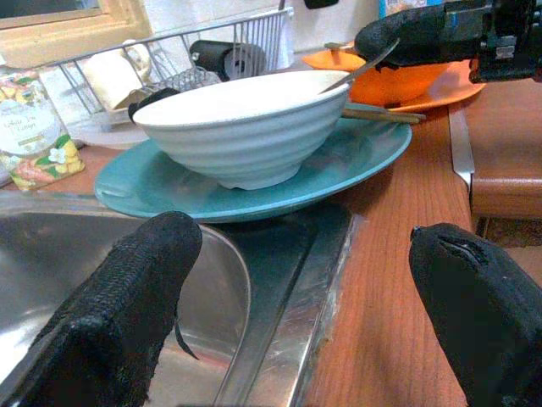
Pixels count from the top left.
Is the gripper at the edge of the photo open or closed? The gripper is open.
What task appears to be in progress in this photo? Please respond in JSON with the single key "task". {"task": "handling dishes beside a kitchen sink"}
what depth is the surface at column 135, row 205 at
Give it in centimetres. 21.6
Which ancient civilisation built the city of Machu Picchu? The Inca civilisation
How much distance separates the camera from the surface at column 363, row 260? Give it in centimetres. 18.7
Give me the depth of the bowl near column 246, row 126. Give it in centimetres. 18.7
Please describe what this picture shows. The picture shows a kitchen counter beside a metal sink, where a white bowl rests on a teal plate near orange dishes and a dish rack, with dark gripper fingers in the foreground and another dark gripper at the upper right.
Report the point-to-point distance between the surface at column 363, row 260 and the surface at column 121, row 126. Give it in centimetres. 39.9
